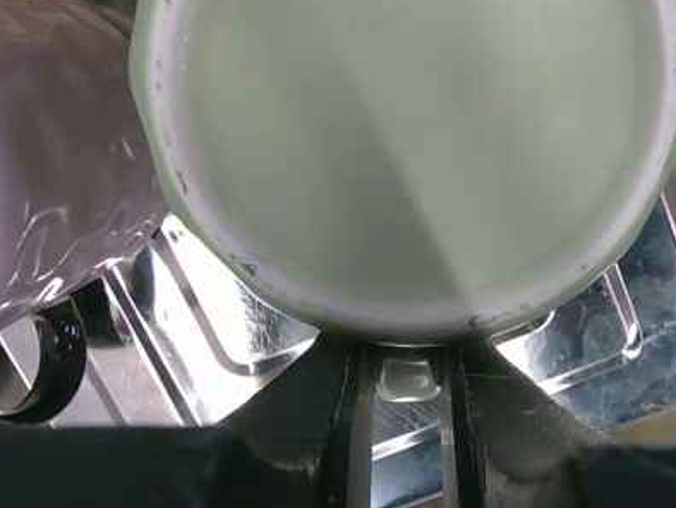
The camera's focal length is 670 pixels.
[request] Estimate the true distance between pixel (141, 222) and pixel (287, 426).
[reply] 13.5 cm.
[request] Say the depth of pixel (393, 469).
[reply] 23.5 cm.
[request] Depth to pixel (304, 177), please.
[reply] 9.4 cm.
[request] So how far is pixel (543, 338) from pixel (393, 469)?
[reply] 7.0 cm.
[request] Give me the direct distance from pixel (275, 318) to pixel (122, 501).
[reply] 19.2 cm.
